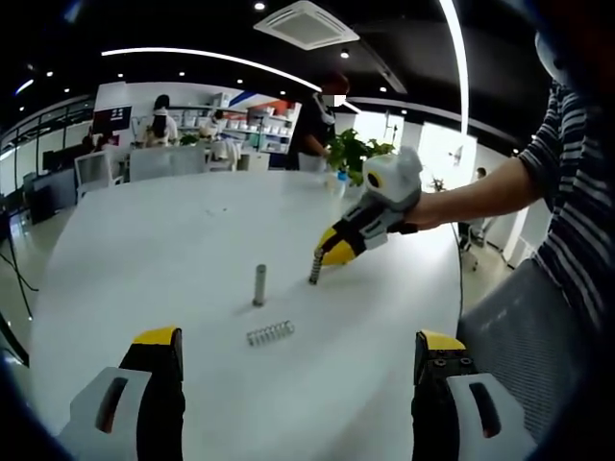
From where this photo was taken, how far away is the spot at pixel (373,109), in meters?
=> approximately 4.795 meters
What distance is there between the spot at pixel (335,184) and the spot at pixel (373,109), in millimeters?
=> approximately 5567 millimeters
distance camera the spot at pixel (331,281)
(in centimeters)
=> approximately 31.4 centimeters
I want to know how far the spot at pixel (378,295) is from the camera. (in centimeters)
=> approximately 29.9 centimeters
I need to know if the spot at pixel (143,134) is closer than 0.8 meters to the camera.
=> nope
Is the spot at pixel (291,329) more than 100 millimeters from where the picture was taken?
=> yep
